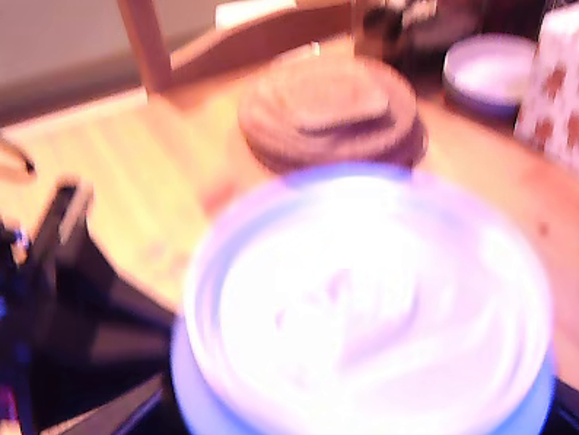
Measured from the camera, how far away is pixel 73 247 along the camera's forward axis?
269mm

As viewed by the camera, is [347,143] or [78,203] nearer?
[78,203]

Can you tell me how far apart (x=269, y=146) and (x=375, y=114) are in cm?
10.8

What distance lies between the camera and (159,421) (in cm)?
11.3

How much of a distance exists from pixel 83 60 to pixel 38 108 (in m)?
0.210

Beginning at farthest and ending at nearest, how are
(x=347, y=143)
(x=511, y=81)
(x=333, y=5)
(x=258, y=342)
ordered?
(x=333, y=5) → (x=511, y=81) → (x=347, y=143) → (x=258, y=342)

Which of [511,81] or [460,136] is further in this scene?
[511,81]

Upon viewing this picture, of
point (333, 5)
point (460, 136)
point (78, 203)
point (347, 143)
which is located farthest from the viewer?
point (333, 5)

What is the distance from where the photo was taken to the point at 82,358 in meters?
0.249

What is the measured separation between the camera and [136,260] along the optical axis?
1.897 ft

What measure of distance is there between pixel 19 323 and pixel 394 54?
61.0cm

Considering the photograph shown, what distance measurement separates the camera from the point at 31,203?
639mm

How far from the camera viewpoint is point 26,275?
0.260 m

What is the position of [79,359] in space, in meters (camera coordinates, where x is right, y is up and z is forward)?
(-0.077, -0.053, 0.249)

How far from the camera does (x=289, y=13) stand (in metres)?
0.824

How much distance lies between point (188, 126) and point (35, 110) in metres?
1.549

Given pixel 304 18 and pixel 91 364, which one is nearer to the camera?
pixel 91 364

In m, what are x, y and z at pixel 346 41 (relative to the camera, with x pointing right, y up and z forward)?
(0.074, 0.226, 0.861)

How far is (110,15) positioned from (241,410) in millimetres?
2079

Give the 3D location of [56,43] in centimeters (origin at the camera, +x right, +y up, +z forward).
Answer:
(-66.6, 49.9, 199.4)

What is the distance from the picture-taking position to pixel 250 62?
82.3 centimetres

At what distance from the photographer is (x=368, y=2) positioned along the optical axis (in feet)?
2.699

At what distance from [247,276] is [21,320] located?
169 mm
